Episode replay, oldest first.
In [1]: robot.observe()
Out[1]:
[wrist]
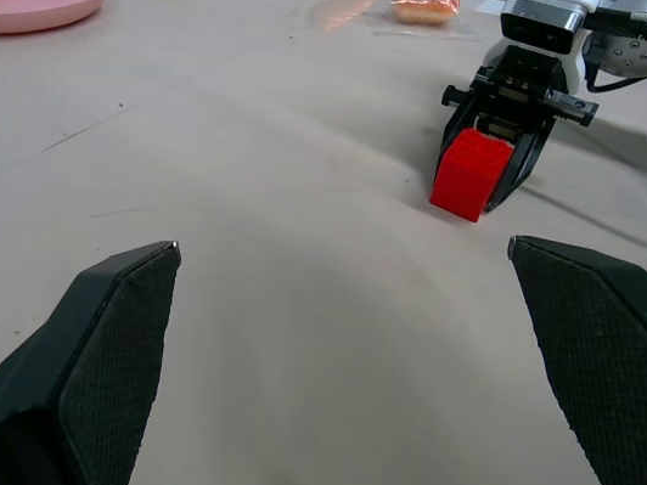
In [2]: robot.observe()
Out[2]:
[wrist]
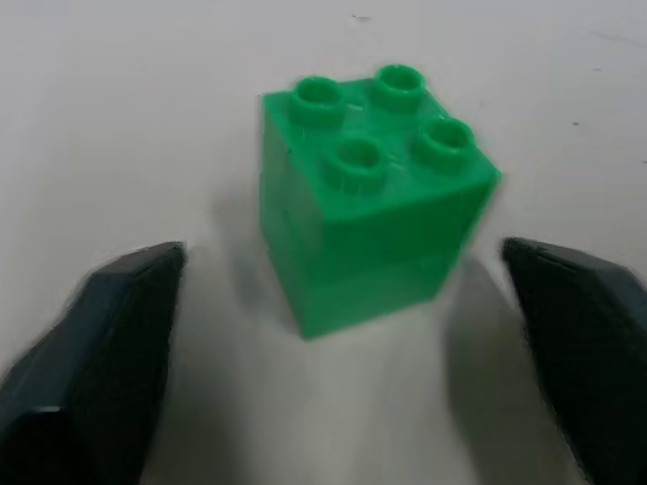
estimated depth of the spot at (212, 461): 3.1 inches
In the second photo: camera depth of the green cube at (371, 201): 2.9 inches
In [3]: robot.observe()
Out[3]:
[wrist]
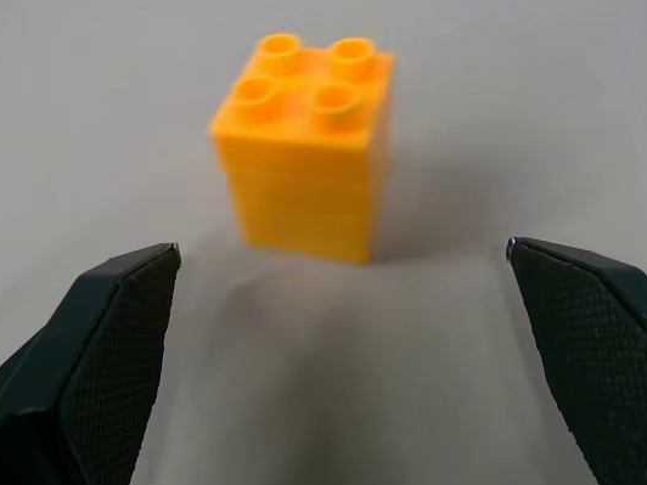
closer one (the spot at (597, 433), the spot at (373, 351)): the spot at (597, 433)
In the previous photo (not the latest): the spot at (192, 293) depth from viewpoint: 3.9 inches
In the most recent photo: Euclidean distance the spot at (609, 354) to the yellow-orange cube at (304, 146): 2.3 inches
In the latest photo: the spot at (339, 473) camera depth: 3.3 inches
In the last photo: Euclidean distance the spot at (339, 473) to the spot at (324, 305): 1.4 inches
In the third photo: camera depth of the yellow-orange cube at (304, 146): 3.4 inches
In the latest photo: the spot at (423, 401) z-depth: 3.6 inches
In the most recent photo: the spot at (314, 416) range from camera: 3.5 inches
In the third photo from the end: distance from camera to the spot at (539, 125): 11.6 inches
